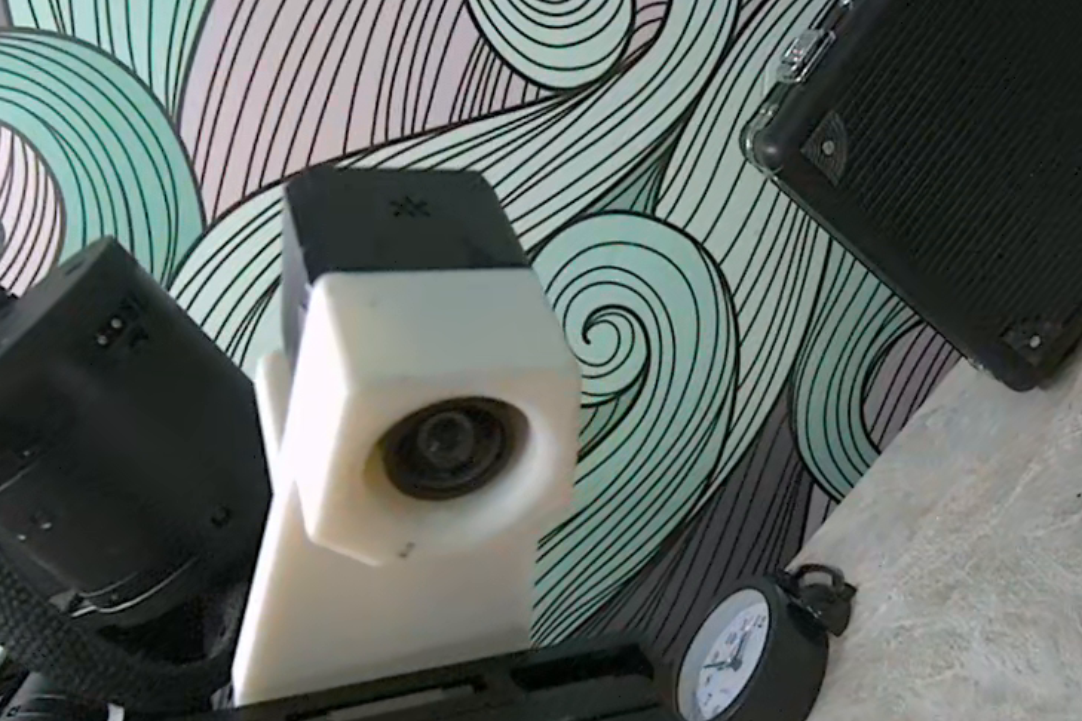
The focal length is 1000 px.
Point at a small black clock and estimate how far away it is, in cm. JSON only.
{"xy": [754, 665], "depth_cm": 57.4}
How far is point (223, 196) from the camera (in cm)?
58.5
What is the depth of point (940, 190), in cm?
50.7
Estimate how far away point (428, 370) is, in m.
0.119
